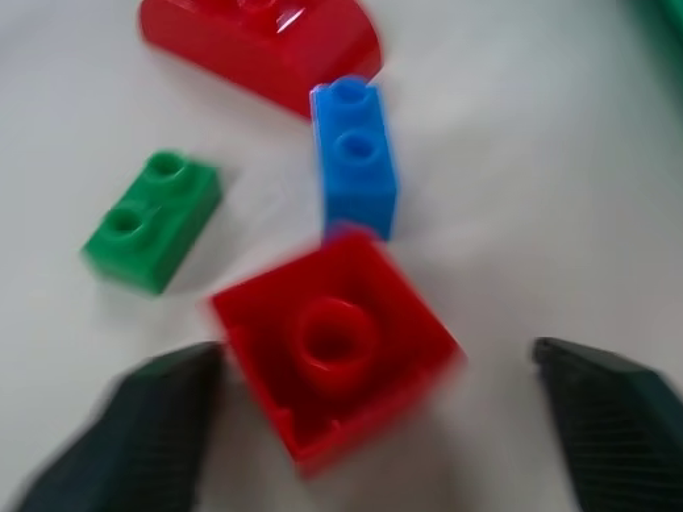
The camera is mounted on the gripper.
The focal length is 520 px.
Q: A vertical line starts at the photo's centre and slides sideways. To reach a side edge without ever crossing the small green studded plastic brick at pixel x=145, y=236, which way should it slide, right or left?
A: right
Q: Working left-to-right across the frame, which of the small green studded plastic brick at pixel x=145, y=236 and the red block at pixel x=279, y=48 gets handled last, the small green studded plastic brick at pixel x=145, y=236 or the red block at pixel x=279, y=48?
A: the red block
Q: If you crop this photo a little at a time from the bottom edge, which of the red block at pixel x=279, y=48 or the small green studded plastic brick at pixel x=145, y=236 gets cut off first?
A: the small green studded plastic brick
